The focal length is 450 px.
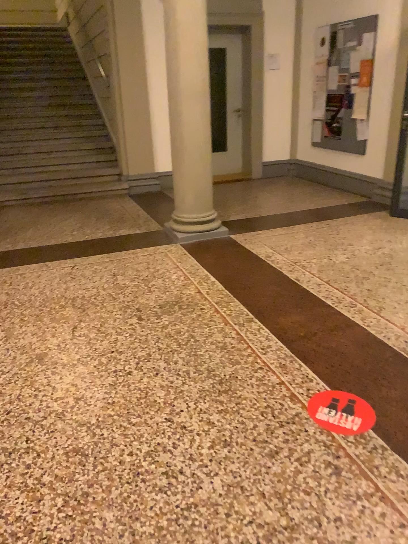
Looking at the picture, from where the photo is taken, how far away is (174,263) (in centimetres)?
380

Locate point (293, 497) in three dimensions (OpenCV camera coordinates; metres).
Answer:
(0.33, 0.84, 1.63)

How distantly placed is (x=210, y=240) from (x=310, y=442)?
2668 millimetres

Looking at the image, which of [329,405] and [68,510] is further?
[329,405]

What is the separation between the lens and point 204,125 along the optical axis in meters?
4.14

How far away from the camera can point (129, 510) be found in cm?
160

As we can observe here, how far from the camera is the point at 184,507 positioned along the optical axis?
1607 mm

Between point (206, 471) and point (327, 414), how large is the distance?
63 cm

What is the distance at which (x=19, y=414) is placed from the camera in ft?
6.84

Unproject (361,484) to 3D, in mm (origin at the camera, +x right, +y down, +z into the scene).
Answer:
(588, 812, 1672)

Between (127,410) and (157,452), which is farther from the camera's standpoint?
(127,410)

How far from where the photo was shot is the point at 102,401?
7.05ft

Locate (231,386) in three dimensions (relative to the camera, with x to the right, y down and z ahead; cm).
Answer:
(14, 60, 223)

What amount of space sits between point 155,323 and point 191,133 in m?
2.02

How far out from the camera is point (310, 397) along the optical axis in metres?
2.13

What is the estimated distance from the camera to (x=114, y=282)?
3.46 m

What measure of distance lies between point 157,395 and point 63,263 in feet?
6.76

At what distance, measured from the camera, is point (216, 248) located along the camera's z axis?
13.5ft

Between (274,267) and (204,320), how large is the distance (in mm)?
1027

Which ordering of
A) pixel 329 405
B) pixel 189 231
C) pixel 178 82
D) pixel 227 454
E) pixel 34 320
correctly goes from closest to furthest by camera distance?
pixel 227 454
pixel 329 405
pixel 34 320
pixel 178 82
pixel 189 231

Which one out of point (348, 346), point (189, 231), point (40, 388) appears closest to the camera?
point (40, 388)

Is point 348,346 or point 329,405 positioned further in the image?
point 348,346

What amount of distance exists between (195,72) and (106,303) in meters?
2.21
